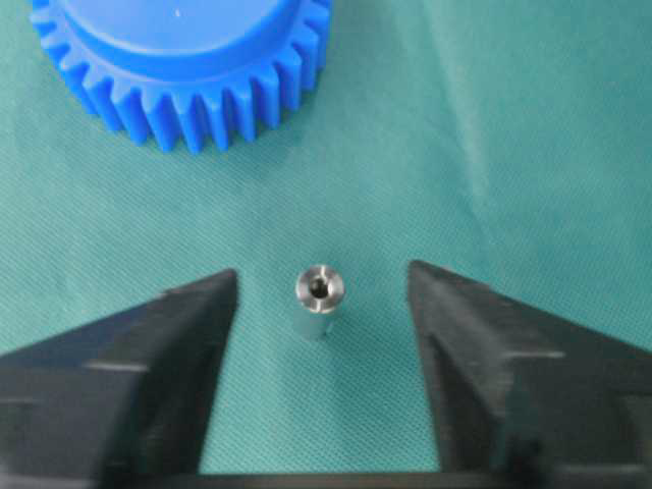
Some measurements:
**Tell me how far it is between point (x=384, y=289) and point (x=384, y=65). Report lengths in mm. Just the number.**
82

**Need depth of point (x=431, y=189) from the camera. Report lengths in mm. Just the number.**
223

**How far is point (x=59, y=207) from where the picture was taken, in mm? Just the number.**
216

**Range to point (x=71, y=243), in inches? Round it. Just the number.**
8

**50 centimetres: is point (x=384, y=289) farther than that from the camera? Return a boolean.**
False

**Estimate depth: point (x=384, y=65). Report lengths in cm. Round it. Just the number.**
24

